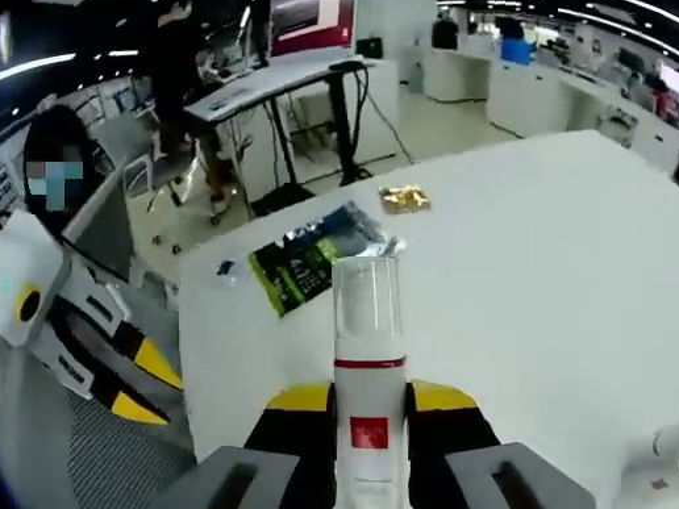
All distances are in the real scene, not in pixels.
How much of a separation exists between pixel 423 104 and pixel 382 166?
68.12 inches

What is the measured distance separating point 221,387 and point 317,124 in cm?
201.5

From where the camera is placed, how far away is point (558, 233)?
0.294 m

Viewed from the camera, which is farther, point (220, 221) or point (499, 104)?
point (499, 104)

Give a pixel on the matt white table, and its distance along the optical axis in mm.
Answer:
[567, 280], 242 mm

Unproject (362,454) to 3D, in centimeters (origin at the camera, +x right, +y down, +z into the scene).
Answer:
(0.7, 8.1, 9.2)

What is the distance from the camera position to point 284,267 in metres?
0.318

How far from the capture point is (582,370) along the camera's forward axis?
0.169 meters

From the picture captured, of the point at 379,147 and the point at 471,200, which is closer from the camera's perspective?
the point at 471,200

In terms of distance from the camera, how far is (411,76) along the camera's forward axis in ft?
11.010

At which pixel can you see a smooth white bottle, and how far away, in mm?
(369, 413), 95 mm

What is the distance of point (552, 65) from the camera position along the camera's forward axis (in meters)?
2.427

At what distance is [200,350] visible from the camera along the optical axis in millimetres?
261

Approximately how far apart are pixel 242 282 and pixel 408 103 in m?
3.531

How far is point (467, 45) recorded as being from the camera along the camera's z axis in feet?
7.262

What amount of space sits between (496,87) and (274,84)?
2.678 m

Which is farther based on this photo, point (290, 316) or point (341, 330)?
point (290, 316)

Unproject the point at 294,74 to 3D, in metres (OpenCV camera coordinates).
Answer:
(-0.075, -0.270, 0.352)

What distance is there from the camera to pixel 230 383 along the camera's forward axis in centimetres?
23.2
